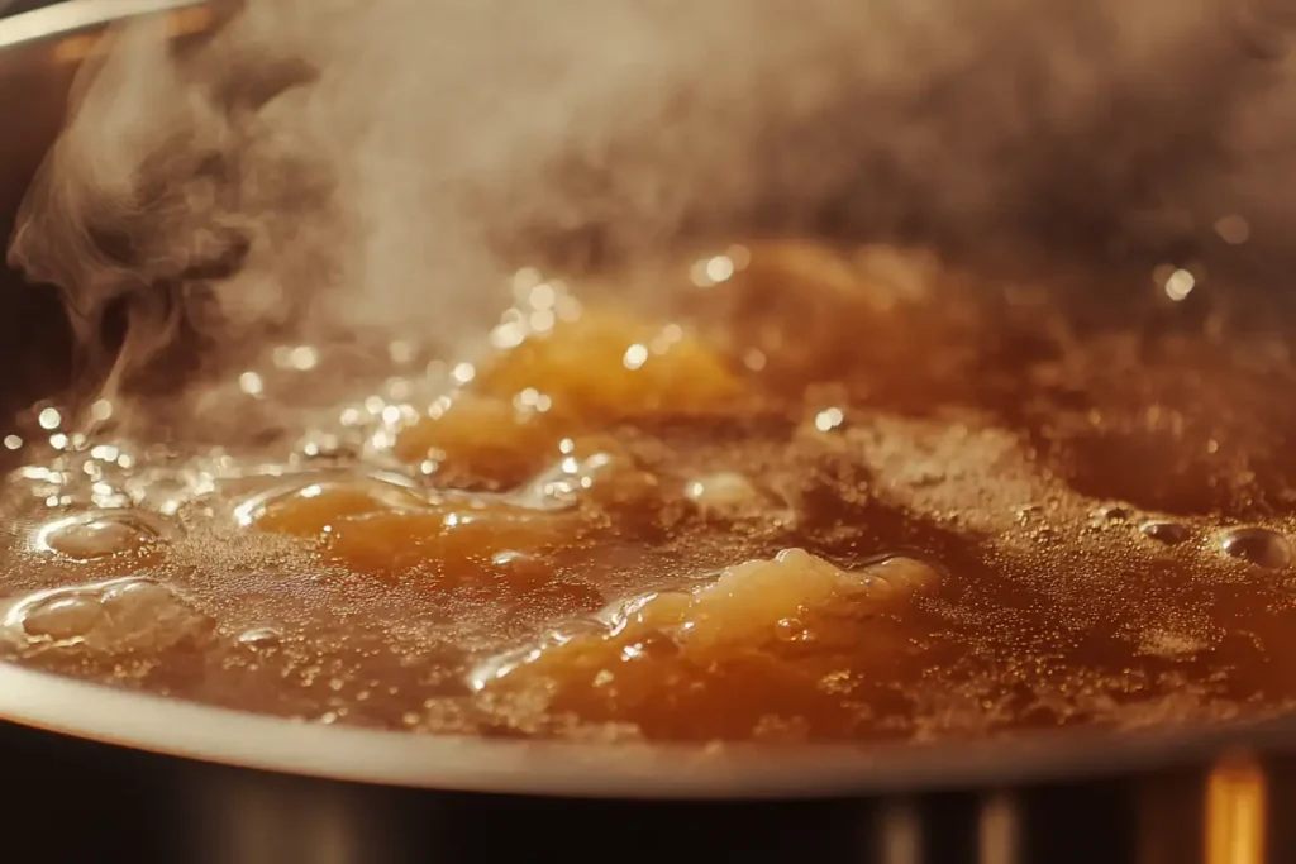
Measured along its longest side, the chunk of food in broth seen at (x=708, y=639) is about 7.5 cm.
